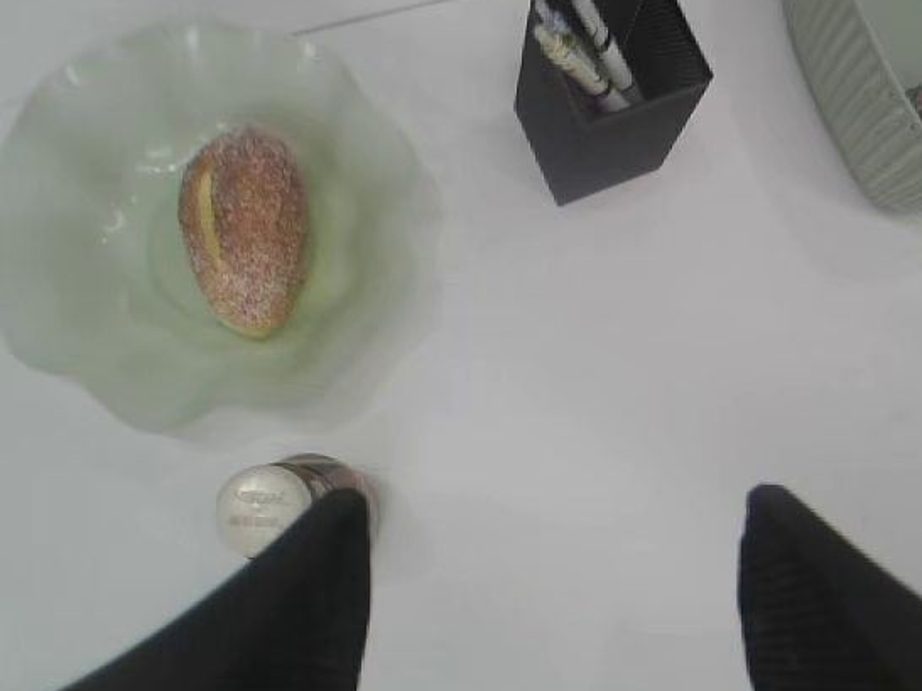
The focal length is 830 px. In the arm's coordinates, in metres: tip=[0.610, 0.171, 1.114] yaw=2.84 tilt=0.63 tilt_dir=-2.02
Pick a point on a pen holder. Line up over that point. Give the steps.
Pen holder: pixel (591, 151)
Spot straight below the gripper: (478, 542)
Offset right in the picture ≈ 0.053 m
Offset up in the picture ≈ 0.201 m
Picture right, in the arm's axes = (cos(yaw), sin(yaw)) = (cos(2.84), sin(2.84)) = (-0.955, 0.297)
Picture up, in the arm's axes = (-sin(yaw), cos(yaw)) = (-0.297, -0.955)
Move = offset right × picture right + offset up × picture up = 0.053 × (-0.955, 0.297) + 0.201 × (-0.297, -0.955) = (-0.110, -0.176) m
Target = tip + move = (0.610, 0.171) + (-0.110, -0.176) = (0.500, -0.005) m
Distance to move = √((-0.110)² + (-0.176)²) = 0.208 m
Lined up before the move (within 0.02 m)? 0.208 ≥ 0.02, so no
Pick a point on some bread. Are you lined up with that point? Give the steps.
Bread: pixel (242, 190)
Spot straight below the gripper: (478, 542)
Offset right in the picture ≈ -0.126 m
Offset up in the picture ≈ 0.172 m
Picture right, in the arm's axes = (cos(yaw), sin(yaw)) = (cos(2.84), sin(2.84)) = (-0.955, 0.297)
Picture up, in the arm's axes = (-sin(yaw), cos(yaw)) = (-0.297, -0.955)
Move = offset right × picture right + offset up × picture up = -0.126 × (-0.955, 0.297) + 0.172 × (-0.297, -0.955) = (0.069, -0.202) m
Target = tip + move = (0.610, 0.171) + (0.069, -0.202) = (0.679, -0.031) m
Distance to move = √(0.069² + (-0.202)²) = 0.213 m
Lined up (within 0.02 m)? 0.213 ≥ 0.02, so no
